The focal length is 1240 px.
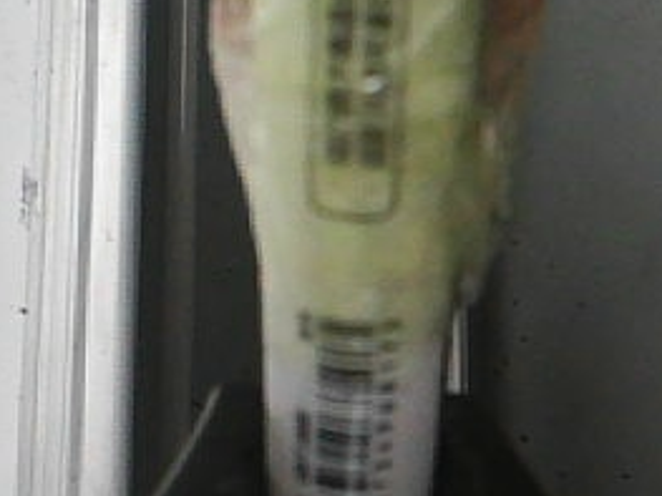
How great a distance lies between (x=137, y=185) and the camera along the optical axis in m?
0.244

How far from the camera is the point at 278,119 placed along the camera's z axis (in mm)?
76

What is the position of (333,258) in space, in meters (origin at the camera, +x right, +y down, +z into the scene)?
(0.000, 0.001, 0.080)

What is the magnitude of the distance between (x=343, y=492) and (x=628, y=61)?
2.877 feet

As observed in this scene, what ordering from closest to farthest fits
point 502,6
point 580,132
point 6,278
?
point 502,6 < point 6,278 < point 580,132

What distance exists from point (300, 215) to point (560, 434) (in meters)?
0.892

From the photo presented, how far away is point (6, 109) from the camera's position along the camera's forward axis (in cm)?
24.0

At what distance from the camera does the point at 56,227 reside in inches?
9.46

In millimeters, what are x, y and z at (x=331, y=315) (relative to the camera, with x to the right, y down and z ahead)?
(0, 4, 83)

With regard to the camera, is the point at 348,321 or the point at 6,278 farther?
the point at 6,278

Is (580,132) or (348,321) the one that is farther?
(580,132)

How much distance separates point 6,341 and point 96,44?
0.195ft

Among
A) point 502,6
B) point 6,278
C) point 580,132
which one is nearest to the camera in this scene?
point 502,6

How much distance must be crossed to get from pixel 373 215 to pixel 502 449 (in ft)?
0.110

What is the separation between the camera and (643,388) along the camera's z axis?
0.929 meters

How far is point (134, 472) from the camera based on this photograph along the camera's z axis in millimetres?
241

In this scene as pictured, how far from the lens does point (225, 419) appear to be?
106mm

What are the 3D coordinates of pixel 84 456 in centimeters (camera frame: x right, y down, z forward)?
(-4.6, 3.9, 23.7)

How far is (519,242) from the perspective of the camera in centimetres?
94.6

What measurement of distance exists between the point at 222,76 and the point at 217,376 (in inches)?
7.06

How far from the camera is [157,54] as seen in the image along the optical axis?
0.819 feet
